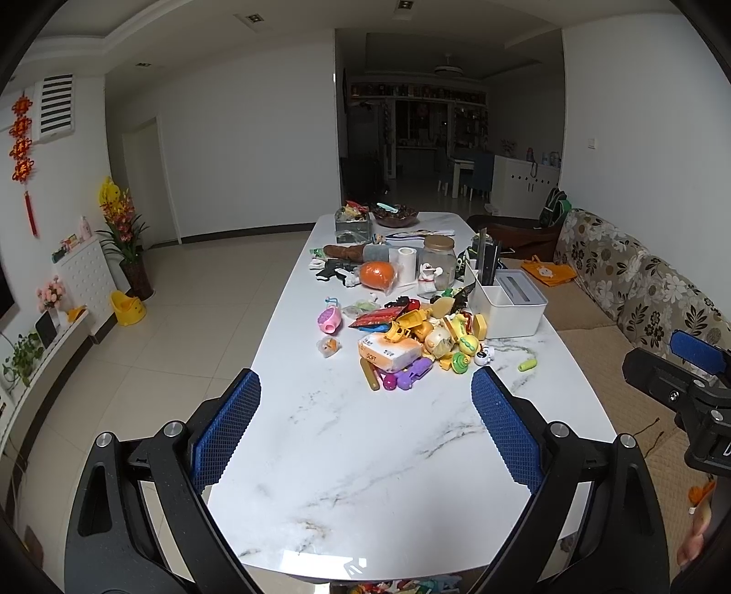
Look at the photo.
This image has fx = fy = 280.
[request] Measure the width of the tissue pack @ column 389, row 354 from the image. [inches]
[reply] 2.5
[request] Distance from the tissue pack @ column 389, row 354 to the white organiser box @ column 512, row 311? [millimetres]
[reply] 315
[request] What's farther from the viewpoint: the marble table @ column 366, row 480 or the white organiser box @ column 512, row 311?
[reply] white organiser box
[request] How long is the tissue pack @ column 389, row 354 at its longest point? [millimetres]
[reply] 133
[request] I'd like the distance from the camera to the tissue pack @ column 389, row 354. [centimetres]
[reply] 56.2
